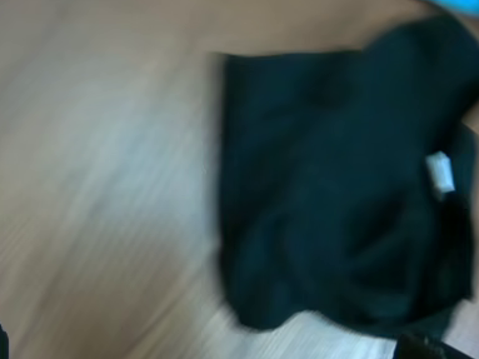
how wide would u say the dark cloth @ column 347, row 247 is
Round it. ~21 centimetres
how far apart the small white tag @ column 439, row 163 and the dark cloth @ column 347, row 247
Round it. ~10 centimetres
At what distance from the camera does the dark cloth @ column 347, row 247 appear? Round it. ~32 centimetres
